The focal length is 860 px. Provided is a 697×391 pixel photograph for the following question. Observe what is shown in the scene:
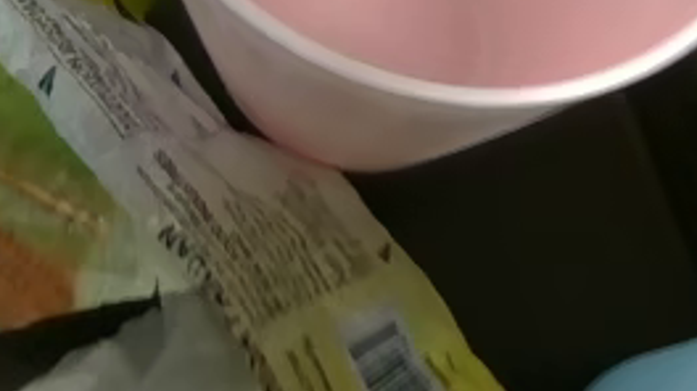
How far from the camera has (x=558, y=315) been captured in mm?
169

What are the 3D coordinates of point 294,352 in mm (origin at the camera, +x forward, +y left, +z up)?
(111, 7, -20)

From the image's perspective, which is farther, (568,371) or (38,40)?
(568,371)

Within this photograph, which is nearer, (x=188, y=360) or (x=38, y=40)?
(x=38, y=40)

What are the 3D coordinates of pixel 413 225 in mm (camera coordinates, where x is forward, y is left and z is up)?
(169, -13, -6)

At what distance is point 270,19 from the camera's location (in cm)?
8.3

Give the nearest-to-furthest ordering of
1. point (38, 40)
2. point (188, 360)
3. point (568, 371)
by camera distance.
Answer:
point (38, 40)
point (188, 360)
point (568, 371)

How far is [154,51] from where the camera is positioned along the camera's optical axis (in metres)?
0.14

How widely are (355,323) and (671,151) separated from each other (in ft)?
0.28

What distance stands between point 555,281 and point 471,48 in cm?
4.9

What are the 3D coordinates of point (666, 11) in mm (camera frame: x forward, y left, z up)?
(96, -35, 20)

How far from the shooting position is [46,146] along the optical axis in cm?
12.0

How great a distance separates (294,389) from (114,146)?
0.04 meters

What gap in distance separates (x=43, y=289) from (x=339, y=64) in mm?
66

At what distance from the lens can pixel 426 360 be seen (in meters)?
0.13

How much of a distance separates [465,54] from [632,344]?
66mm

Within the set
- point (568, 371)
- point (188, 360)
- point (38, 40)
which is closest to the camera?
point (38, 40)

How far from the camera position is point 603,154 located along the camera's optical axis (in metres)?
0.18

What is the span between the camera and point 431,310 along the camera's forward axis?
5.75 inches

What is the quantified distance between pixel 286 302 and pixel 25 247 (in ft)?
0.13

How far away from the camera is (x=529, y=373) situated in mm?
166

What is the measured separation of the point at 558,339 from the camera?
0.17 metres
